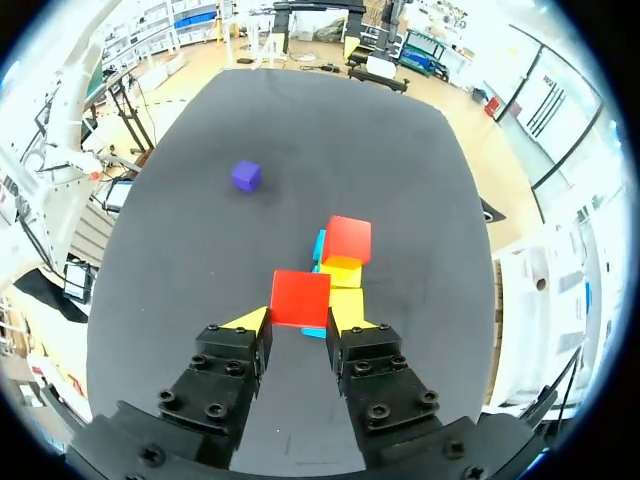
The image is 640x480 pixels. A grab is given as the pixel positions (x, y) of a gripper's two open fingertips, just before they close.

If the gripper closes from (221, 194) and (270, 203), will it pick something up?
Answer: No

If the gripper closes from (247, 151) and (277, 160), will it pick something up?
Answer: No

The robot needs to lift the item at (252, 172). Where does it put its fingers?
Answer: [[222, 192], [268, 164]]

